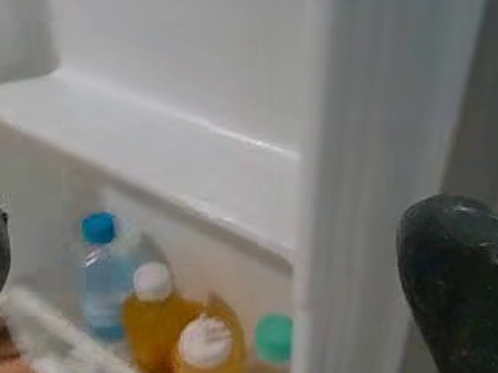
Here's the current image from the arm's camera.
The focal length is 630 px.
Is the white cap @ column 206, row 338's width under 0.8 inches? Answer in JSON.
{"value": false}
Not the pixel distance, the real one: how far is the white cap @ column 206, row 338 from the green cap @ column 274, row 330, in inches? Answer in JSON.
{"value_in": 3.0}
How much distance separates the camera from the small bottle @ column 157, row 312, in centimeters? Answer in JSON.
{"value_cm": 49.9}
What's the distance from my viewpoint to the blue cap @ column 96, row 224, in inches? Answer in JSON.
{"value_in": 20.5}
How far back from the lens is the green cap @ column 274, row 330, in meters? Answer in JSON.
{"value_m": 0.415}
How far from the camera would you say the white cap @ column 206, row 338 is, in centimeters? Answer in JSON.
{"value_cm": 47.7}
